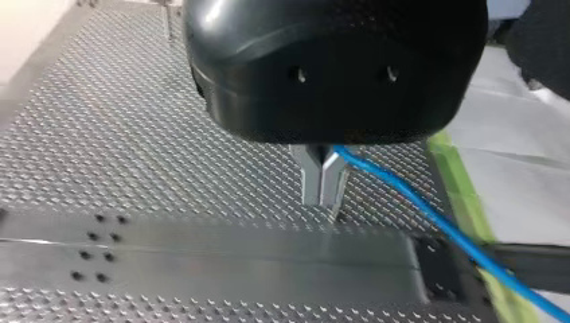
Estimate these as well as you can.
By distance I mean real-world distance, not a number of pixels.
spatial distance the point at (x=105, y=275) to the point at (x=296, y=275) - 243mm.
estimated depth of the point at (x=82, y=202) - 590mm.
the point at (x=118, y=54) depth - 862mm.
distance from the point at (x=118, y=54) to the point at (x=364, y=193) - 592mm.
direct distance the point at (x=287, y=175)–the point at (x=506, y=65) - 724mm.
